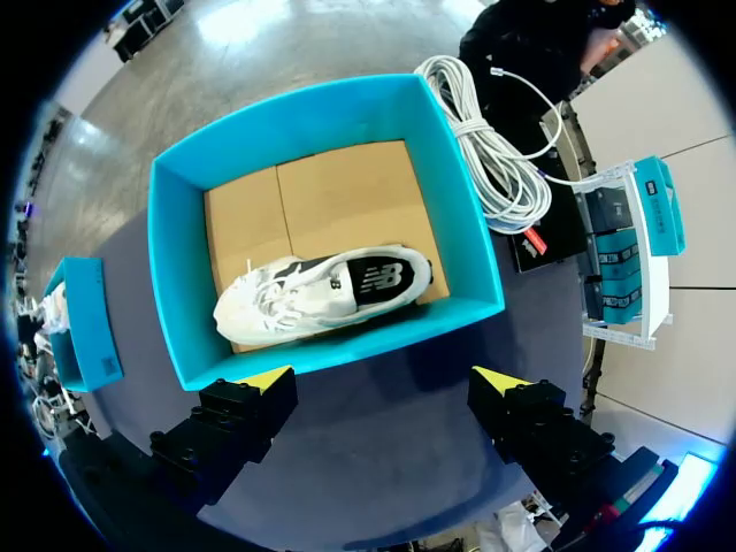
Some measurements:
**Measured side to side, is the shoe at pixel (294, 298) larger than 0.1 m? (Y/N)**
N

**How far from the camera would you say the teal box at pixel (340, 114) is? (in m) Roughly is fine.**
0.26

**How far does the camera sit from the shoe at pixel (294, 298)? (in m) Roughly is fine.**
0.25

